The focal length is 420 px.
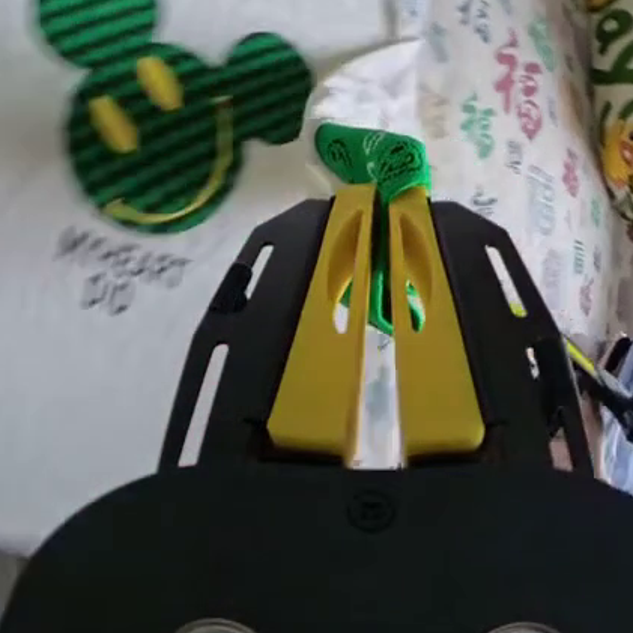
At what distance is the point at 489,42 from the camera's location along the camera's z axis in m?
0.56

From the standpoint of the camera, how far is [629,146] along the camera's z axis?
2.583 ft

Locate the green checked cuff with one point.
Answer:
(376,161)

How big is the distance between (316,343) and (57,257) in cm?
27.9

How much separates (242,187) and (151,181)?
0.267ft

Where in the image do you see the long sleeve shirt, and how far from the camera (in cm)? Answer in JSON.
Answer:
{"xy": [33, 166], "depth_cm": 26.0}

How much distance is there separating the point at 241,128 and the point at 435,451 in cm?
34.4

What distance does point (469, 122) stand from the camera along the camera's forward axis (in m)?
0.55

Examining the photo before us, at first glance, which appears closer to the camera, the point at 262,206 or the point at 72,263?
the point at 72,263

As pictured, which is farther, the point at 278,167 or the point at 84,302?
the point at 278,167

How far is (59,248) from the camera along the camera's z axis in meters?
0.28

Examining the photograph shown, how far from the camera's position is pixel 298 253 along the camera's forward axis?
98 mm

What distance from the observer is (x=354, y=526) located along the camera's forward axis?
55 mm

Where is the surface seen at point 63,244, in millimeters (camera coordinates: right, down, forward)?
(-187, -40, 285)

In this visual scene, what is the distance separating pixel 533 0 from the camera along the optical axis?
0.65 meters

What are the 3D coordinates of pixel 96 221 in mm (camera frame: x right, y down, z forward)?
(-167, -60, 295)

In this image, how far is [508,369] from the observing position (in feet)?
0.24

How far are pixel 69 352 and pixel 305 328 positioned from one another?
0.29 meters

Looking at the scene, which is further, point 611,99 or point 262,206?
point 611,99
